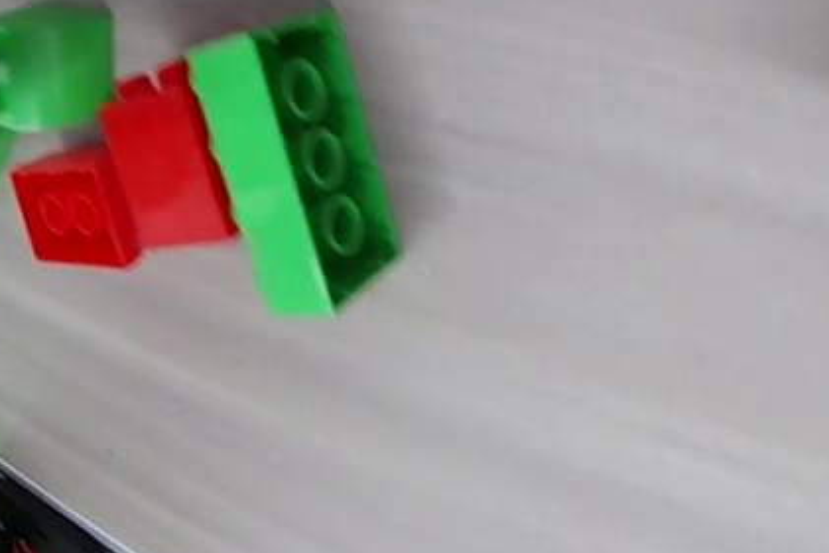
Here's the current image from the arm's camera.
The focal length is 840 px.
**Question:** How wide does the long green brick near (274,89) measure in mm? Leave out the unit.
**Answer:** 36

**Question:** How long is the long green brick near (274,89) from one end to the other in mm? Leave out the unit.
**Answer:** 63

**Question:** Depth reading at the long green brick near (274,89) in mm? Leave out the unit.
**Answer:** 169

